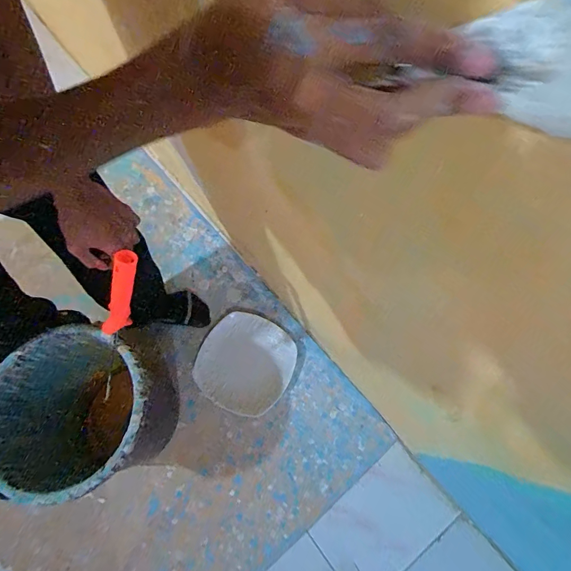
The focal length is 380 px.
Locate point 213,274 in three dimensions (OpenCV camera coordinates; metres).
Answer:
(-0.197, -0.030, 1.030)

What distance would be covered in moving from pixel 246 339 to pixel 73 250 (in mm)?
519

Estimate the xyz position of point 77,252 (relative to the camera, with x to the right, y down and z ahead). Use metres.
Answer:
(-0.289, -0.047, 0.516)

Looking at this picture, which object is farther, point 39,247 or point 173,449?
point 39,247

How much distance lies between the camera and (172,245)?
1.064 meters

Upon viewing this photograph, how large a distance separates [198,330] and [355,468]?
500mm

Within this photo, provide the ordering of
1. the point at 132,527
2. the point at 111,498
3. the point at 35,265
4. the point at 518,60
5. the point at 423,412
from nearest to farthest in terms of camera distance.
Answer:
the point at 518,60
the point at 423,412
the point at 132,527
the point at 111,498
the point at 35,265

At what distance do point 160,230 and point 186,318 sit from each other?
0.279 m

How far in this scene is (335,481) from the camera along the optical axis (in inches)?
33.36

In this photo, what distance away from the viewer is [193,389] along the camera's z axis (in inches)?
35.07

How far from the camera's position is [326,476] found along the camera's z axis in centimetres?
84.5

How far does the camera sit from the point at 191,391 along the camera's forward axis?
34.91 inches

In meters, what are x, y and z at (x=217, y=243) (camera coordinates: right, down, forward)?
(-0.194, -0.120, 1.064)

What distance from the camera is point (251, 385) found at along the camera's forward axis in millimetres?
907

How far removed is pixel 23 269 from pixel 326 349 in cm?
89.7

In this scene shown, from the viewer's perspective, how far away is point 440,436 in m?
0.568

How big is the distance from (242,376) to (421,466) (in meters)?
0.455

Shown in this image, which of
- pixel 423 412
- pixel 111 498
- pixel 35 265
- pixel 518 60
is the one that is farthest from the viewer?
pixel 35 265

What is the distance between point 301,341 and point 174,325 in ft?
1.089

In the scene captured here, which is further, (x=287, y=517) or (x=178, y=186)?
(x=178, y=186)

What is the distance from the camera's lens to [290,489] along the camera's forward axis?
84.4 centimetres

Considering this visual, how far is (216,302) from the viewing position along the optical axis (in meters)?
1.005
